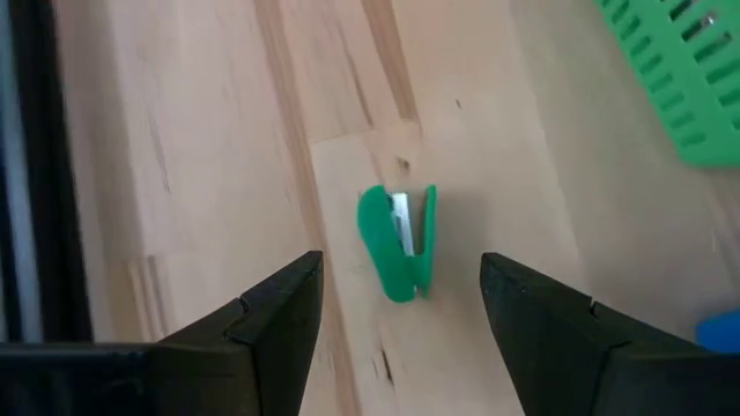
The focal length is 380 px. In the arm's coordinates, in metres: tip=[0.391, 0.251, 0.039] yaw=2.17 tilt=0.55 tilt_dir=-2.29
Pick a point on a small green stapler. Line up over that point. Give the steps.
Small green stapler: at (398, 240)
Going straight down, the gripper lands at: (409, 277)
Gap right in the picture ≈ -0.003 m
Gap up in the picture ≈ 0.011 m
Picture right, in the arm's axes = (cos(yaw), sin(yaw)) = (cos(2.17), sin(2.17)) = (-0.564, 0.826)
Picture up, in the arm's axes = (-sin(yaw), cos(yaw)) = (-0.826, -0.564)
Move = gap right × picture right + gap up × picture up = -0.003 × (-0.564, 0.826) + 0.011 × (-0.826, -0.564) = (-0.007, -0.009) m
New position = tip + move = (0.391, 0.251) + (-0.007, -0.009) = (0.384, 0.242) m
Distance to move = √((-0.007)² + (-0.009)²) = 0.011 m
Lined up to begin with (within 0.02 m)? 0.011 < 0.02, so yes
